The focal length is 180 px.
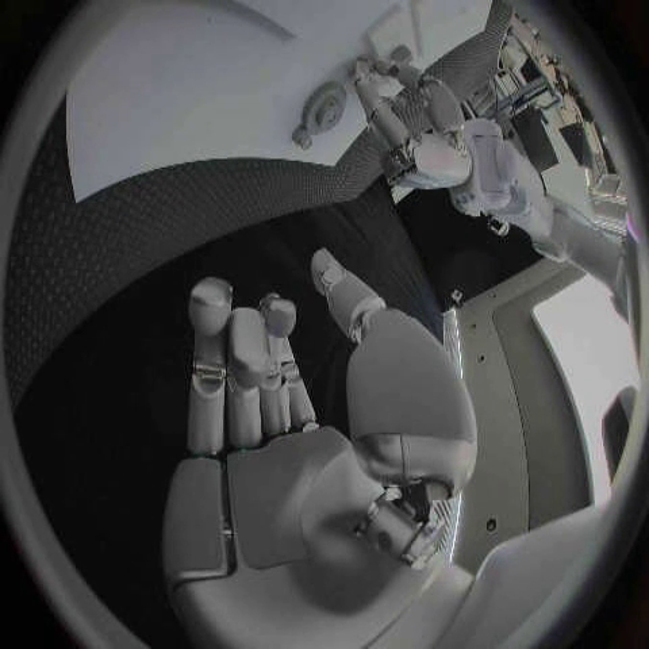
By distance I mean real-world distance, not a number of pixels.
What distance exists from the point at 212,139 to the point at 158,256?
138 millimetres

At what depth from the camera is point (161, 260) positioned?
7.17 inches

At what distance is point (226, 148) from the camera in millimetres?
137

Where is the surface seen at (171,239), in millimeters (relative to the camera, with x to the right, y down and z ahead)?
(-183, -83, 174)

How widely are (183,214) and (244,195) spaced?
92 mm

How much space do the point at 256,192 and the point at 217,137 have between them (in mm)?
126

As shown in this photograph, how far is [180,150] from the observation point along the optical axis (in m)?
0.100

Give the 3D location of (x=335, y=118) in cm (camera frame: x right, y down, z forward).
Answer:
(2.1, -20.6, 17.3)

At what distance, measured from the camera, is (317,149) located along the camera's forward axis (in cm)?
24.6

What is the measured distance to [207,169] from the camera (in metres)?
0.144

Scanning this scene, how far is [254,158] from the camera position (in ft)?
0.596

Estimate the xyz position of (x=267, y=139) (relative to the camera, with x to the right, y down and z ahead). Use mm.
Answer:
(-59, -169, 165)

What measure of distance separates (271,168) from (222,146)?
0.098 meters

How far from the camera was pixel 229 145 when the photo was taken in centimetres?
13.6

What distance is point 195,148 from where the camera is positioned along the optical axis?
0.111 m

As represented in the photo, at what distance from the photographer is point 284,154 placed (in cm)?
20.9
